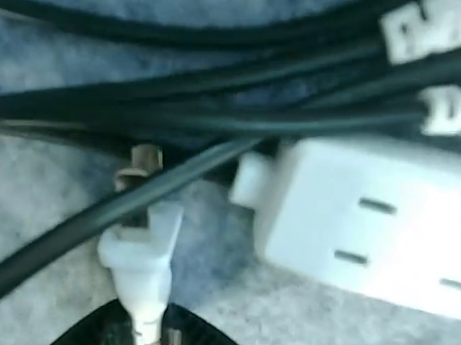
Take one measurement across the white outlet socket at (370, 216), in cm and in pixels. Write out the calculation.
Physical size ≈ 3.3 cm
Edges: (352, 292), (389, 138)
Apparent size = sqrt((389 - 352)^2 + (292 - 138)^2) = 158 px
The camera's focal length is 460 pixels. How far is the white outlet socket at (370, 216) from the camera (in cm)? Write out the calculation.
Distance from the camera = focal length * physical size / apparent size = 460 * 3.3 / 158 = 9.6 cm
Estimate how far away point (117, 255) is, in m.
0.100
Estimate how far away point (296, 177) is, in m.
0.093
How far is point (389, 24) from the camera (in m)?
0.091
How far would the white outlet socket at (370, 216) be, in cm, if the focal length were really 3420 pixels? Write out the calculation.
Distance from the camera = focal length * physical size / apparent size = 3420 * 3.3 / 158 = 71.4 cm
